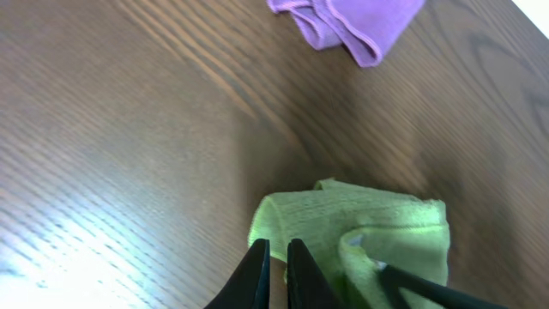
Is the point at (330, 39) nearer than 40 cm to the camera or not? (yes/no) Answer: Yes
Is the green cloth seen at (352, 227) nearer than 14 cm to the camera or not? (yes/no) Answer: No
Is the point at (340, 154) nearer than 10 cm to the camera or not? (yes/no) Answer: No
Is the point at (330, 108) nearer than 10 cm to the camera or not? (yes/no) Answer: No
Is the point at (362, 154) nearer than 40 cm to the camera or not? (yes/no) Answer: Yes
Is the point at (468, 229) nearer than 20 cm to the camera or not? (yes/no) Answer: No
